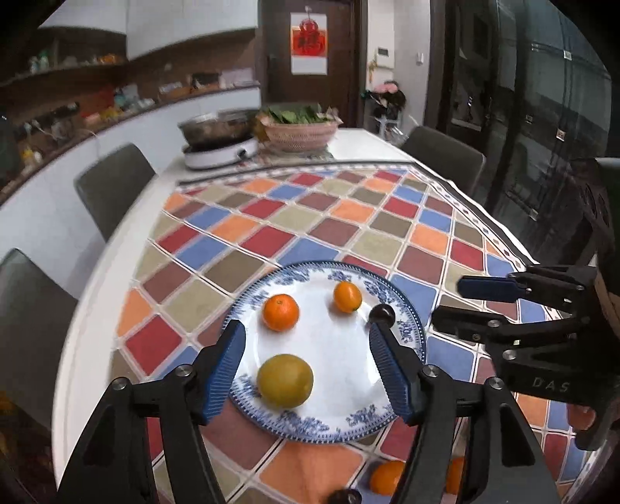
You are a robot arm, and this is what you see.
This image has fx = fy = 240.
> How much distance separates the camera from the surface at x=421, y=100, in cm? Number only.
143.2
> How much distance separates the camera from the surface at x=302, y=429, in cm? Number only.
16.8
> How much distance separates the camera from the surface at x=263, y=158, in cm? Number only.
67.1
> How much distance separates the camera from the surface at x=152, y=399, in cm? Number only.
6.3
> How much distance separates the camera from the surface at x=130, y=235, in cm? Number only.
39.7
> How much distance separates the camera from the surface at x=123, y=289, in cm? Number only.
29.3
